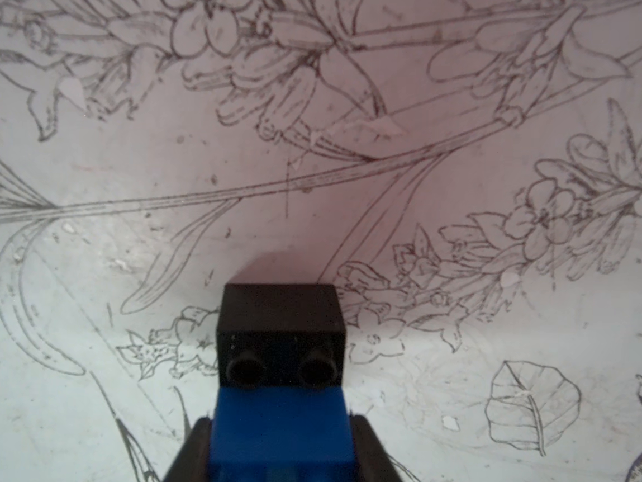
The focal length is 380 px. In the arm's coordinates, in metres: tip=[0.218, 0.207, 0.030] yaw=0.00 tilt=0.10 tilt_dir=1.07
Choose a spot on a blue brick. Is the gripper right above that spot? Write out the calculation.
Blue brick: at (279, 454)
Going straight down, the gripper lands at: (283, 439)
Offset right in the image ≈ -0.002 m
Offset up in the image ≈ 0.011 m (measured parallel to the ground, though from here the point appears below the landing spot)
Image right, in the arm's axes = (cos(yaw), sin(yaw)) = (cos(0.00), sin(0.00)) = (1.000, 0.000)
Image up, in the arm's axes = (-sin(yaw), cos(yaw)) = (0.000, 1.000)
Move = offset right × image right + offset up × image up = -0.002 × (1.000, 0.000) + 0.011 × (0.000, 1.000) = (-0.002, 0.011) m
Goal = tip + move = (0.218, 0.207) + (-0.002, 0.011) = (0.216, 0.218) m
Length of the move = √((-0.002)² + 0.011²) = 0.011 m
Lined up (within 0.02 m)? 0.011 < 0.02, so yes
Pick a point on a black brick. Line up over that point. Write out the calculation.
Black brick: at (281, 329)
Going straight down, the gripper lands at: (283, 439)
Offset right in the image ≈ 0.000 m
Offset up in the image ≈ 0.026 m
Image right, in the arm's axes = (cos(yaw), sin(yaw)) = (cos(0.00), sin(0.00)) = (1.000, 0.000)
Image up, in the arm's axes = (-sin(yaw), cos(yaw)) = (0.000, 1.000)
Move = offset right × image right + offset up × image up = 0.000 × (1.000, 0.000) + 0.026 × (0.000, 1.000) = (0.000, 0.026) m
Goal = tip + move = (0.218, 0.207) + (0.000, 0.026) = (0.218, 0.233) m
Length of the move = √(0.000² + 0.026²) = 0.026 m
Lined up before the move (within 0.02 m)? 0.026 ≥ 0.02, so no
